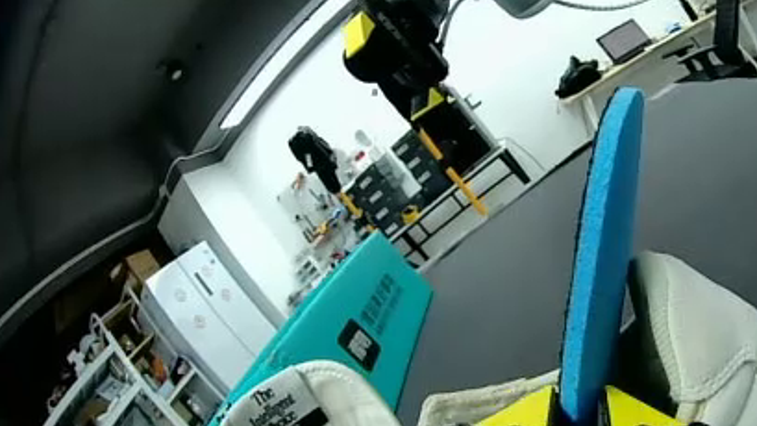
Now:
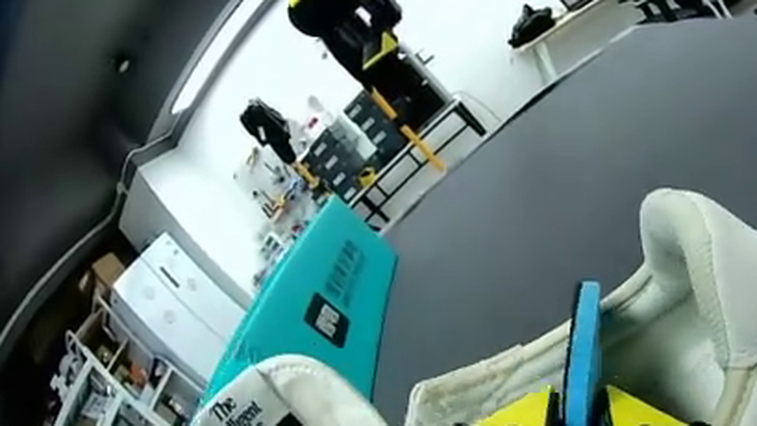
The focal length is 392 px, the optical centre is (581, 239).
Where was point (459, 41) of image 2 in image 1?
[508, 87]
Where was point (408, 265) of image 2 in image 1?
[442, 302]
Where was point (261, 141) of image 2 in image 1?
[308, 168]
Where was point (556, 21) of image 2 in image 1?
[601, 74]
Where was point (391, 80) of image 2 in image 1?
[438, 126]
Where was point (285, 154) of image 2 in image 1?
[331, 183]
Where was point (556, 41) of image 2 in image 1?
[601, 94]
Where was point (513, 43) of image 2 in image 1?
[560, 94]
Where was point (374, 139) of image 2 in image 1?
[419, 179]
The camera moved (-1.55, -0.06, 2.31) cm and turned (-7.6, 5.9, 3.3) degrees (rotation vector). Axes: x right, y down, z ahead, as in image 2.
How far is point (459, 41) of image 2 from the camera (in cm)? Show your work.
In image 1: (508, 87)
Lens distortion: too large to triangulate
Estimated depth ~ 261.0 cm
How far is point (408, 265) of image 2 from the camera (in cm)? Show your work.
In image 1: (442, 302)
Lens distortion: too large to triangulate
Estimated depth ~ 56.5 cm
